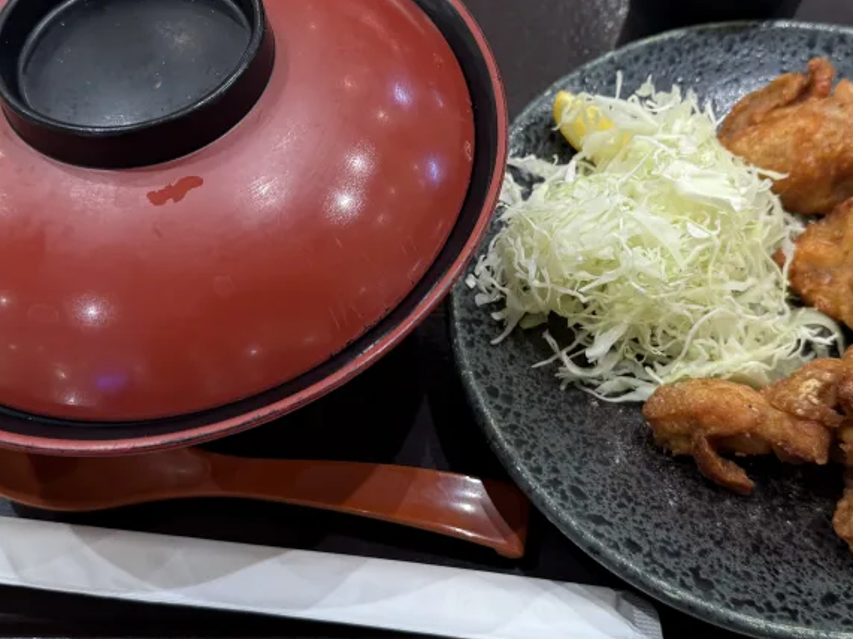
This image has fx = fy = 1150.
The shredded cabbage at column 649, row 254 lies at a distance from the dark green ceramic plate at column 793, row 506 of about ninety-six millimetres.
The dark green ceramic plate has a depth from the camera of three hundred fifty-two millimetres.
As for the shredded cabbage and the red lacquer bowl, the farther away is the shredded cabbage.
